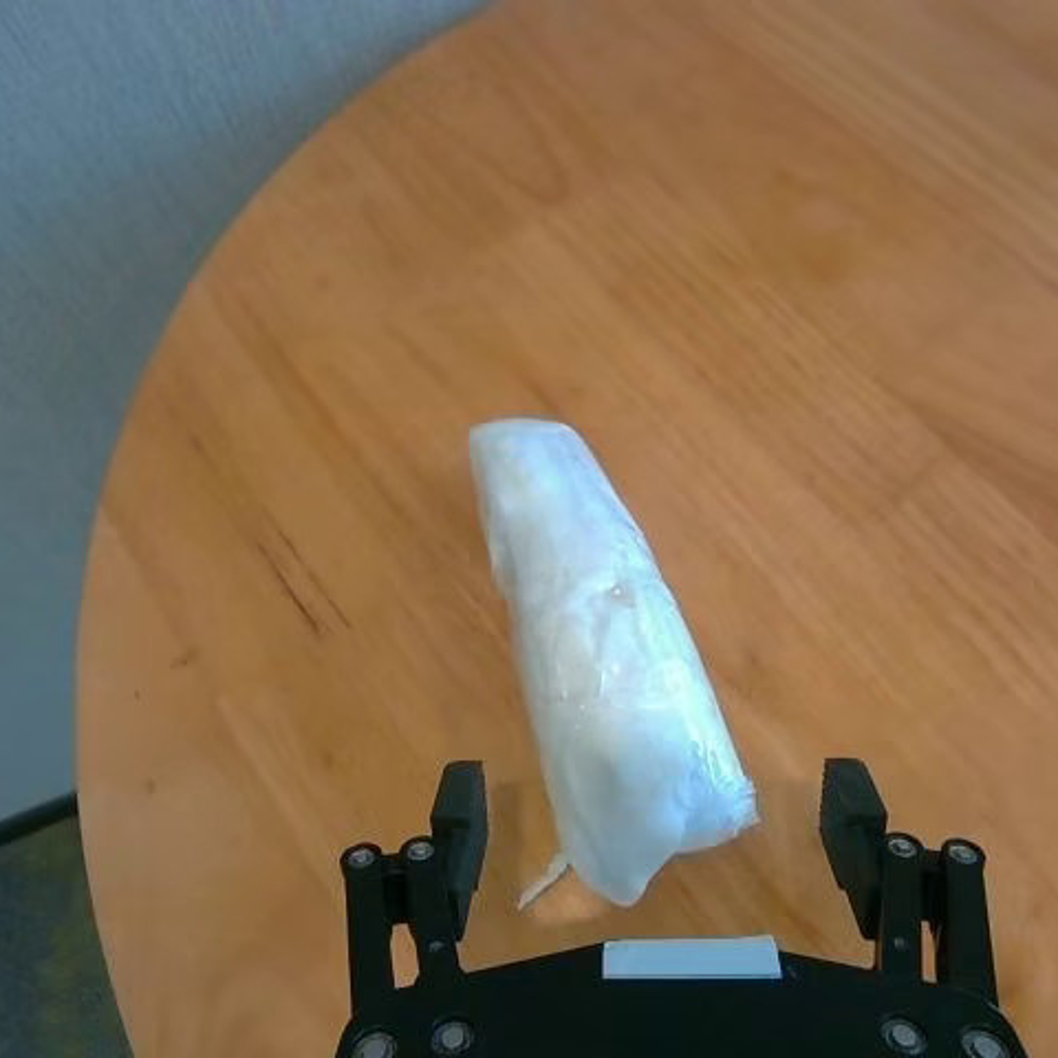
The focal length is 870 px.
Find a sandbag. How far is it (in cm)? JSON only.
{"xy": [602, 640], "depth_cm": 20.8}
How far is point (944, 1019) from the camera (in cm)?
9.7
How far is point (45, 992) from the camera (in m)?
0.916
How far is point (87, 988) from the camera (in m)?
0.918
